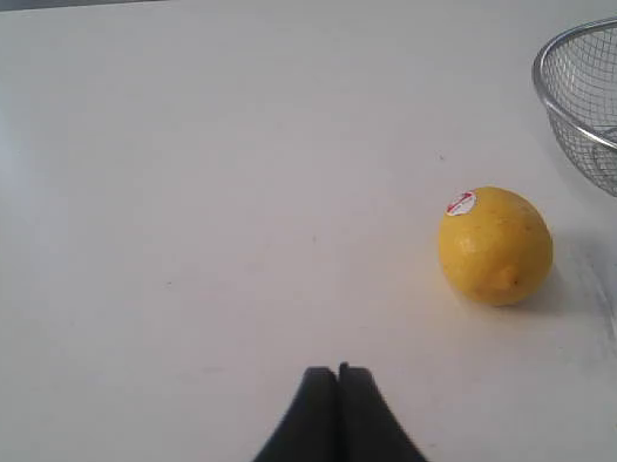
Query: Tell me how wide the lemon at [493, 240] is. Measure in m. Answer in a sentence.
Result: The lemon at [493, 240] is approximately 0.052 metres in width.
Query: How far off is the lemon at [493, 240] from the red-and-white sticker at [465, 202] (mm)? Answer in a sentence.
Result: A straight line from the red-and-white sticker at [465, 202] to the lemon at [493, 240] would be 29 millimetres long.
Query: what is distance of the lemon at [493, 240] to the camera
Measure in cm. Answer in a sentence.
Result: The lemon at [493, 240] is at a depth of 26.6 centimetres.
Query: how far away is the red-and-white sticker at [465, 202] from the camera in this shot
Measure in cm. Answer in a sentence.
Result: The red-and-white sticker at [465, 202] is at a depth of 28.6 centimetres.
